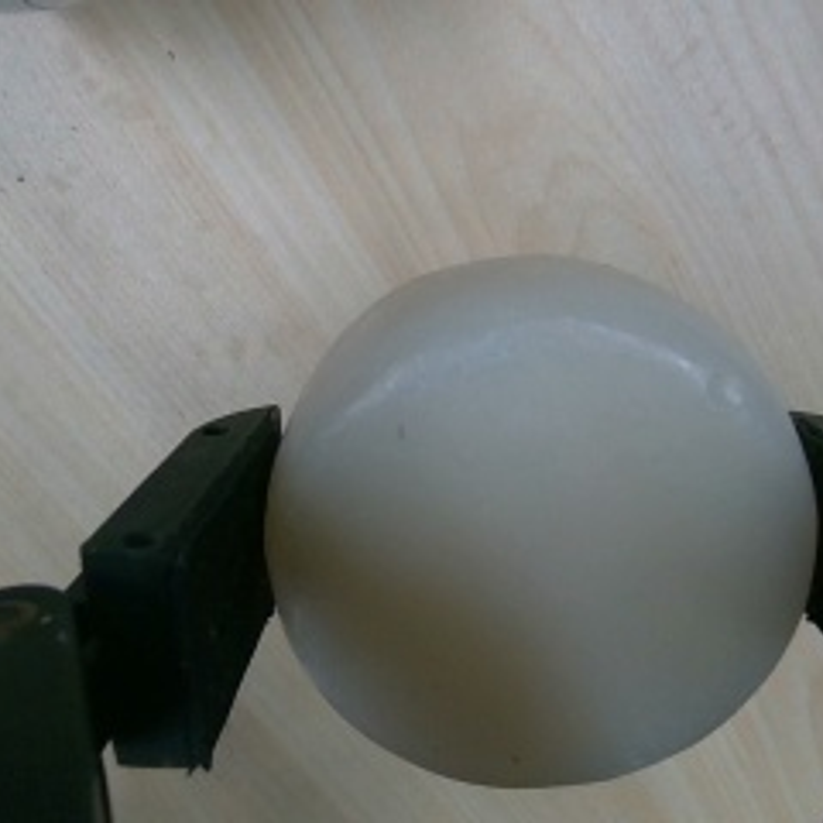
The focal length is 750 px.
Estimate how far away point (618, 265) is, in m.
0.180
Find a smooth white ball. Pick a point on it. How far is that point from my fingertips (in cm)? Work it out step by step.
Where the fingertips would meet: pixel (524, 454), depth ≈ 11.2 cm
Smooth white ball: pixel (543, 492), depth ≈ 7.8 cm
Ahead = object depth - fingertip depth = 7.8 - 11.2 = -3.4 cm
Right of the fingertips ≈ -0.1 cm
Down from the fingertips ≈ 0.2 cm
Distance = √(ahead² + right² + down²) = √((-3.4)² + (-0.1)² + 0.2²) = 3.4 cm
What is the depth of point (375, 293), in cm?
17.7
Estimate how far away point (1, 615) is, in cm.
6.4
